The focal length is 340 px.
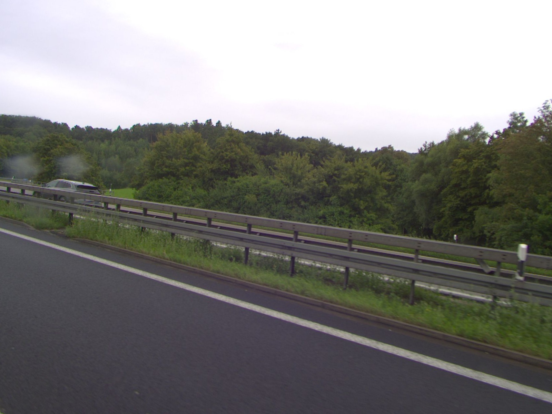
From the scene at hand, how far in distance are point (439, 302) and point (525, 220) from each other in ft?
53.7

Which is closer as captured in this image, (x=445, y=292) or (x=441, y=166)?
(x=445, y=292)

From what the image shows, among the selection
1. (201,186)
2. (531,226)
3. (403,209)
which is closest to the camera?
(531,226)

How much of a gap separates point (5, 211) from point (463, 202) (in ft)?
121

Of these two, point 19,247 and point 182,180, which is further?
point 182,180

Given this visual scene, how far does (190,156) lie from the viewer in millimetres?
36695

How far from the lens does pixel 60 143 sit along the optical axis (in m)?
57.3

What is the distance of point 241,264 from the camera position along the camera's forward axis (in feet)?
26.1

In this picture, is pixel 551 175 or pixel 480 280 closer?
pixel 480 280

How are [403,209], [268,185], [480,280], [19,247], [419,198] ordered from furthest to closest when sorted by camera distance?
[403,209], [419,198], [268,185], [19,247], [480,280]

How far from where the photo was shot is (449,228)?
36.3m

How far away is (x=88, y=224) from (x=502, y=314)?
1057 centimetres

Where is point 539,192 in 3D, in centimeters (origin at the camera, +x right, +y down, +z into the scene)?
(1541, -82, 1992)

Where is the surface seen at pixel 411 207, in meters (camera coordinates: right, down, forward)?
(19.80, 0.11, 49.74)

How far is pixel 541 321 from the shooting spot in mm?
4978

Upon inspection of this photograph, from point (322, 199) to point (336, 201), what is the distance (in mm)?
2223

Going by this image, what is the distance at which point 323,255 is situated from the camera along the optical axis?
23.4 feet

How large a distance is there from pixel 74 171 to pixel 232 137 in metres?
32.5

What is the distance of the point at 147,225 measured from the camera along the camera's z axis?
987 centimetres

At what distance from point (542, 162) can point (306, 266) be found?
20026mm

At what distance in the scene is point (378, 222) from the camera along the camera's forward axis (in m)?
25.5

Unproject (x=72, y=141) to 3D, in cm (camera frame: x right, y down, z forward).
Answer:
(-3596, -1107, 6049)

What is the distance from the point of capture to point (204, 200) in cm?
3172
